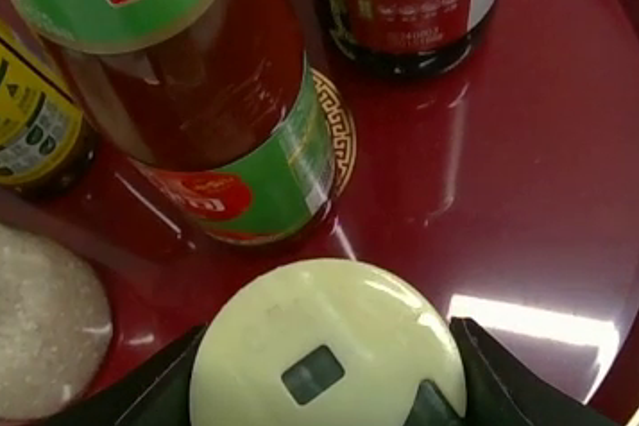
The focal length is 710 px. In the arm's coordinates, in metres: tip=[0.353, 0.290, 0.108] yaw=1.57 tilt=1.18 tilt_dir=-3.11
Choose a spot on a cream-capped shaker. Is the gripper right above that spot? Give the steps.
Cream-capped shaker: at (324, 425)
Going straight down, the gripper lands at: (335, 337)
Gap right in the image ≈ 0.001 m
Gap up in the image ≈ -0.019 m
Image right, in the arm's axes = (cos(yaw), sin(yaw)) = (cos(1.57), sin(1.57)) = (0.001, 1.000)
Image up, in the arm's axes = (-sin(yaw), cos(yaw)) = (-1.000, 0.001)
Move = gap right * image right + gap up * image up = 0.001 * (0.001, 1.000) + (-0.019) * (-1.000, 0.001) = (0.019, 0.001) m
Target = tip + move = (0.353, 0.290) + (0.019, 0.001) = (0.372, 0.291) m
Distance to move = sqrt(0.019^2 + 0.001^2) = 0.019 m
Lined up (within 0.02 m)? 0.019 < 0.02, so yes
